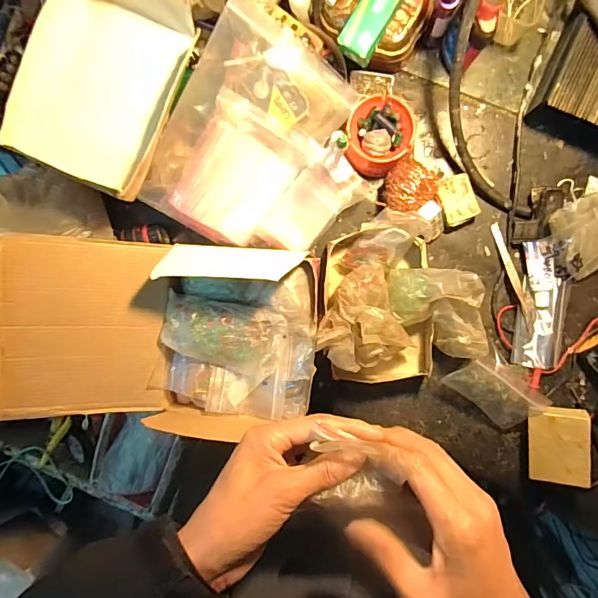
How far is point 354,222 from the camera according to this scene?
542mm

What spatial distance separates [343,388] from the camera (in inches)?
22.26

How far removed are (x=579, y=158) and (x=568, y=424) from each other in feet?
1.061

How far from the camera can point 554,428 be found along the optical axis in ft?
1.615

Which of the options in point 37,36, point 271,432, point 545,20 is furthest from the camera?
point 545,20

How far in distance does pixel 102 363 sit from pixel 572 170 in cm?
59.5

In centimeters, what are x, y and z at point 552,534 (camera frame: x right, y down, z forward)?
(62.9, 58.3, 103.6)

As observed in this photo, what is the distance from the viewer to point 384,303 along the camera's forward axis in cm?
50.2

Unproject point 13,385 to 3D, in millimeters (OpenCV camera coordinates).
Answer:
(-278, 85, 449)

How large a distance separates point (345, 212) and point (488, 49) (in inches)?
10.34

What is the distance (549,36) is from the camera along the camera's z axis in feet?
1.589

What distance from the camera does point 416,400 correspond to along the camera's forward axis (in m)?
0.559

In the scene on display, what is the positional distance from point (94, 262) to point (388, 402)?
1.262ft

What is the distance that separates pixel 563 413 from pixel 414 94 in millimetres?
427

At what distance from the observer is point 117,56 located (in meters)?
0.501

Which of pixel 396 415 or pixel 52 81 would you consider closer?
pixel 52 81

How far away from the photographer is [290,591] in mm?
381

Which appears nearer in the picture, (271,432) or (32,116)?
(271,432)

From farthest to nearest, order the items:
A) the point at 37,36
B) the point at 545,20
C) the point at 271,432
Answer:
1. the point at 545,20
2. the point at 37,36
3. the point at 271,432

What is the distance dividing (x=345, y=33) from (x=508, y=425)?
50.3cm

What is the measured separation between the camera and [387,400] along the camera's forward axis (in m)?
0.565

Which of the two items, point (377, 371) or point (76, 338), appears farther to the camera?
point (377, 371)

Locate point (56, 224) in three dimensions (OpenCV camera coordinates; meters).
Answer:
(-0.262, -0.081, 0.490)
